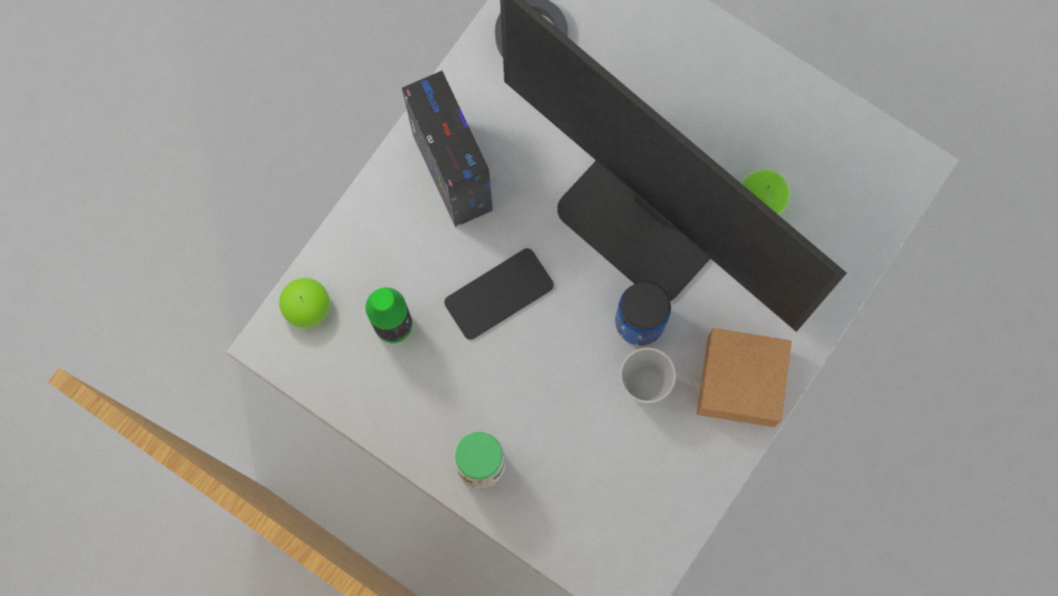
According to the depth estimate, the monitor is 210 centimetres from the camera.
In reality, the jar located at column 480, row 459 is 7 centimetres wide.
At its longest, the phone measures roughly 15 centimetres.
